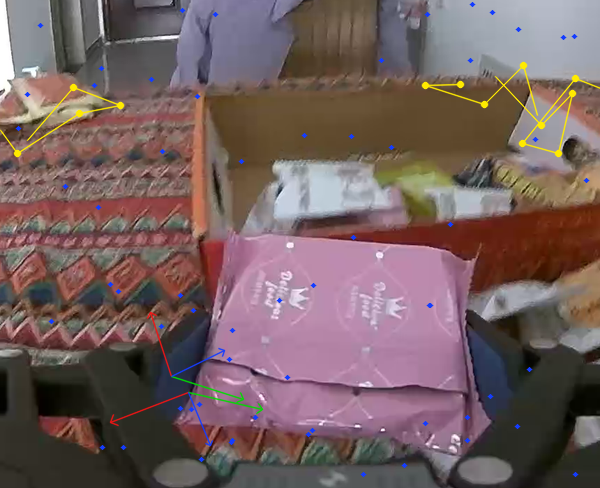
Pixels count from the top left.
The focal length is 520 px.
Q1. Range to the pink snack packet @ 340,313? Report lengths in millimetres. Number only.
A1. 142

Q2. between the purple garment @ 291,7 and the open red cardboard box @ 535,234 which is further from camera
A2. purple garment

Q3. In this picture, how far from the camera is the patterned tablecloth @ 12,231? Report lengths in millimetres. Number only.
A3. 370

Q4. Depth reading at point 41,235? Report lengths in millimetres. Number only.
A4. 365

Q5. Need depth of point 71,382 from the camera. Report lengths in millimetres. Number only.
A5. 91

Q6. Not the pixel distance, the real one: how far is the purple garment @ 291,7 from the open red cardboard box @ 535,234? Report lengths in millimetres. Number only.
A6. 1026

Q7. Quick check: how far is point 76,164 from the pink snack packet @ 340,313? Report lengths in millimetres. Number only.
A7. 409

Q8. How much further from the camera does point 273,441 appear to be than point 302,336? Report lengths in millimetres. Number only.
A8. 91

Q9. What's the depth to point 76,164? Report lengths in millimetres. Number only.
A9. 469

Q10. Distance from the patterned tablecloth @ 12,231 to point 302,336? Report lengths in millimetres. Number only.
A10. 328

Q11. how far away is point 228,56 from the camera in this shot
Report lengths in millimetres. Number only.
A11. 1170

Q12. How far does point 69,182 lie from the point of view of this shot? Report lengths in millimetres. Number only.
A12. 437

